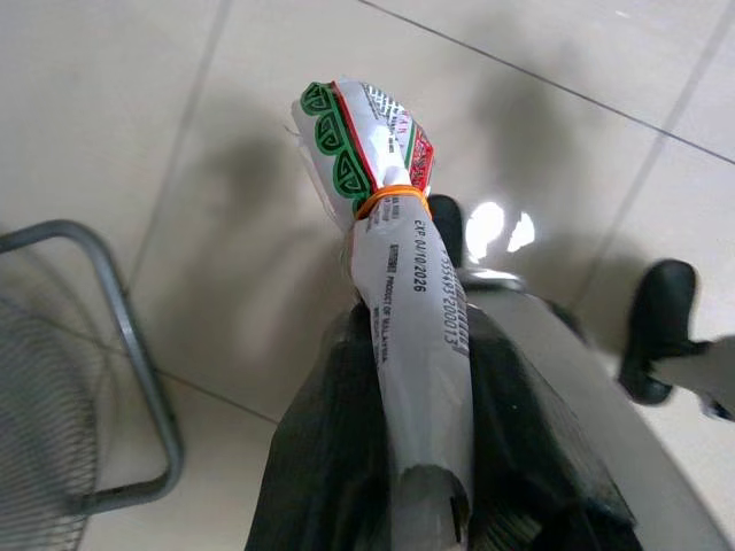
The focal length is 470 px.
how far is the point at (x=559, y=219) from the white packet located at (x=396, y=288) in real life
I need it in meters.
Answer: About 0.587 m apart.
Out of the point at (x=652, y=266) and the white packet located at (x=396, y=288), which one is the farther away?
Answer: It would be the point at (x=652, y=266).
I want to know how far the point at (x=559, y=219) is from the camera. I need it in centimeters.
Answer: 60.4 cm from the camera.
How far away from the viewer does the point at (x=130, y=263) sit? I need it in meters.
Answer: The point at (x=130, y=263) sits about 0.633 m away.
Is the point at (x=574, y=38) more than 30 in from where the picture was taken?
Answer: Nope.
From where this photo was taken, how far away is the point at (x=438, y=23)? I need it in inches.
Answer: I'd estimate 22.4 in.
